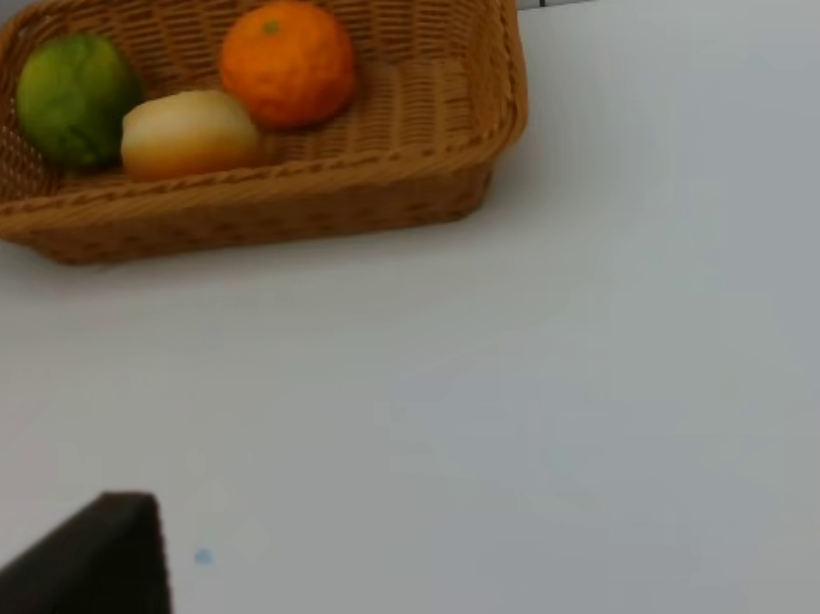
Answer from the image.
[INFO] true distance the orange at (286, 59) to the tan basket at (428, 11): 10 centimetres
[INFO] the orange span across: 7 centimetres
